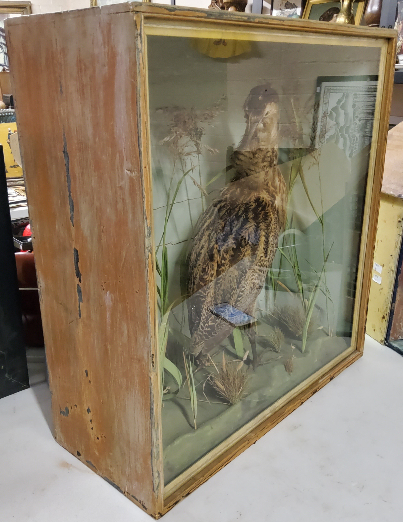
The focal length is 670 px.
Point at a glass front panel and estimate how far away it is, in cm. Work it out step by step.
Pixel: (253, 223)
Endpoints: (213, 448), (275, 41)
Apparent span = √((275 - 213)² + (448 - 41)²) = 412 px
Physical span ≈ 78.3 cm
Depth = focal length · physical span / apparent span = 670 · 78.3 / 412 = 127.3 cm
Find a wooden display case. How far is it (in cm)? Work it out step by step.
Pixel: (196, 226)
Endpoints: (160, 514), (218, 14)
Apparent span = √((218 - 160)² + (514 - 14)²) = 503 px
Physical span ≈ 89.1 cm
Depth = focal length · physical span / apparent span = 670 · 89.1 / 503 = 118.7 cm
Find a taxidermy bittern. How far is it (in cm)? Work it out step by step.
Pixel: (237, 233)
Endpoints: (204, 354), (273, 91)
Apparent span = √((273 - 204)² + (354 - 91)²) = 272 px
Physical span ≈ 50.7 cm
Depth = focal length · physical span / apparent span = 670 · 50.7 / 272 = 124.9 cm
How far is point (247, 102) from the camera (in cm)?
117.0
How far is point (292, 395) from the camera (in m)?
1.443
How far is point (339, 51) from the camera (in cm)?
128.7
